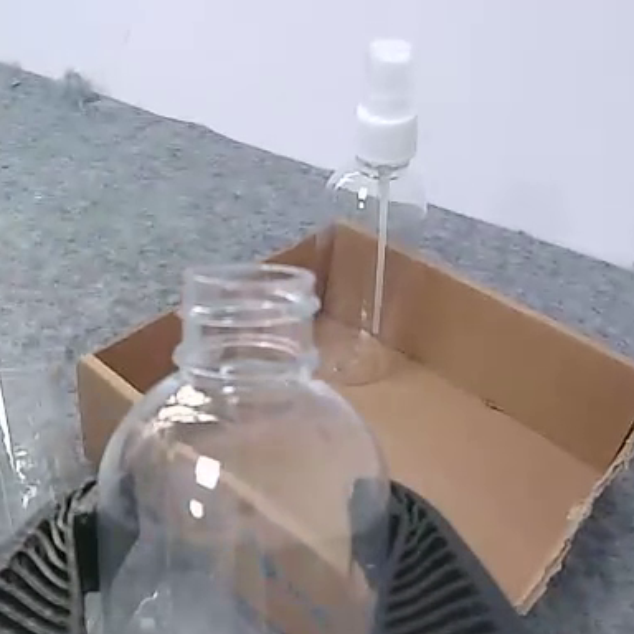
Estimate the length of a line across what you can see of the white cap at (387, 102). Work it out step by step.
Real size ≈ 2.1 cm
Endpoints: (360, 102), (411, 102)
Size in the image = 411 - 360 = 51 px
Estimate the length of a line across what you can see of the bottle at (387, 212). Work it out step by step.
Real size ≈ 4.1 cm
Endpoints: (335, 211), (424, 213)
Size in the image = √((424 - 335)² + (213 - 211)²) = 89 px
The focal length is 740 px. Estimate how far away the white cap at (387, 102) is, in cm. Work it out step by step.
Depth = focal length · real size / size in the image = 740 · 2.1 / 51 = 30.5 cm
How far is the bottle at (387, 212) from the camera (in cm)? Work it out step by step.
Depth = focal length · real size / size in the image = 740 · 4.1 / 89 = 34.1 cm
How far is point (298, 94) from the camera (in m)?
0.568
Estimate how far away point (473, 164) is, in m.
0.527
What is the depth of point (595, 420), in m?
0.349
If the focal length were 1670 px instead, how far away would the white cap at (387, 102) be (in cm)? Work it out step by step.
Depth = focal length · real size / size in the image = 1670 · 2.1 / 51 = 68.8 cm
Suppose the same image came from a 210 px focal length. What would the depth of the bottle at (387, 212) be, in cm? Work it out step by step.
Depth = focal length · real size / size in the image = 210 · 4.1 / 89 = 9.7 cm
